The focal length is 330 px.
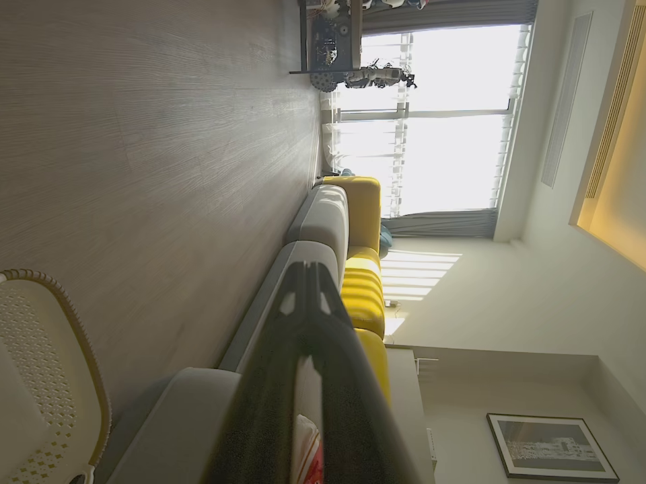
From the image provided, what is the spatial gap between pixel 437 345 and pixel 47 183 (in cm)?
259.3

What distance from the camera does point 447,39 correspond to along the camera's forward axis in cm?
358.7

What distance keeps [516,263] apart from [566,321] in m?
1.048

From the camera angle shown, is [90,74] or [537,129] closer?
[90,74]

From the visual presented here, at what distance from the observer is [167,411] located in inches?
23.83

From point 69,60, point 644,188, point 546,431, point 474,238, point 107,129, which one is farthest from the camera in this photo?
point 474,238

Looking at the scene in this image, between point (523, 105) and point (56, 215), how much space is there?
4.520m

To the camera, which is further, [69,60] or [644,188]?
[644,188]

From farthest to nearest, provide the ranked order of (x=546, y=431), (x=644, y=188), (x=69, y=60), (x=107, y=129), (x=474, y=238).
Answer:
(x=474, y=238), (x=644, y=188), (x=546, y=431), (x=107, y=129), (x=69, y=60)

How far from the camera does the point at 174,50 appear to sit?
2.739 feet

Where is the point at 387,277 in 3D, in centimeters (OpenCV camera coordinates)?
(66.0, 36.7, 343.5)

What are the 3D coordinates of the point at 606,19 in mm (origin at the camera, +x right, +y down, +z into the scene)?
(2599, -2043, 2837)

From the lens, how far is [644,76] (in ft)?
8.613

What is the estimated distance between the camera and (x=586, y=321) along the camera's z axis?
2945 millimetres

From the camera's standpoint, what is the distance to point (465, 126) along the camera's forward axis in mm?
3978

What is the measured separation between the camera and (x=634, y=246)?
2.834 meters

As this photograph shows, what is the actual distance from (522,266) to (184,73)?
4.037 meters

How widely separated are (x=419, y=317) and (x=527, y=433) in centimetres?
106.7

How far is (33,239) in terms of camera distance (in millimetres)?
481

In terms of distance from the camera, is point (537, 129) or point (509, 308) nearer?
point (509, 308)

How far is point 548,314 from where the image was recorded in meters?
3.000

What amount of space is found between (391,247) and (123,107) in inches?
145.76

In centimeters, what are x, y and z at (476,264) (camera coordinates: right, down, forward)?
(175.7, 26.0, 381.0)
